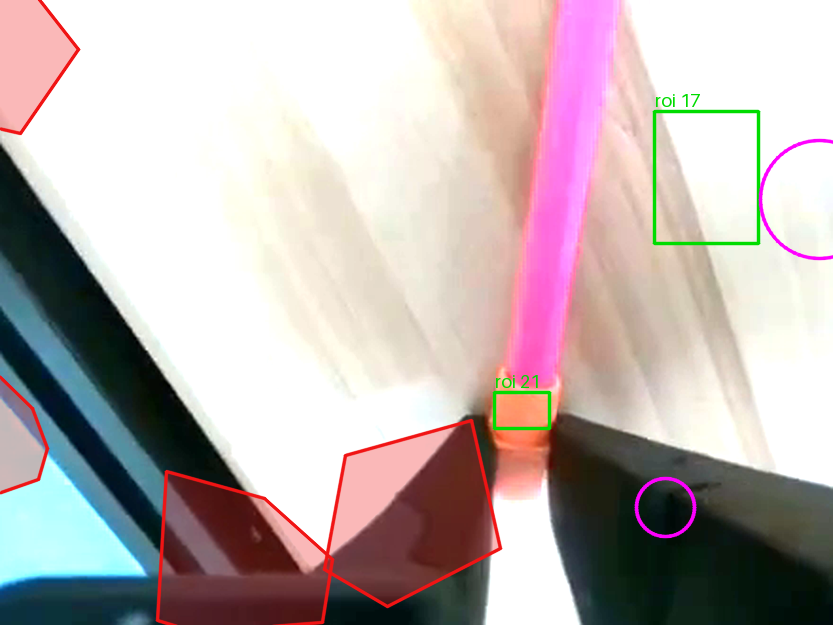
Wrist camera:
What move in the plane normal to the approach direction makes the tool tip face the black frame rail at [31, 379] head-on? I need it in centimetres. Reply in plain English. The lateral and vertical move bringing the gripper in line with the black frame rail at [31, 379] is 8.2cm left and 1.4cm up.
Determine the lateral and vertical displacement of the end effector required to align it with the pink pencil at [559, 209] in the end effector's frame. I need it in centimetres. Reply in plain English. In the plane perpendicular to the gripper's axis, the tool must move to align with the pink pencil at [559, 209] by 0.1cm right and 4.4cm up.
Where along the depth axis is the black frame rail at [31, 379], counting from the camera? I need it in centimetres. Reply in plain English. The camera depth at the black frame rail at [31, 379] is 10.0cm.
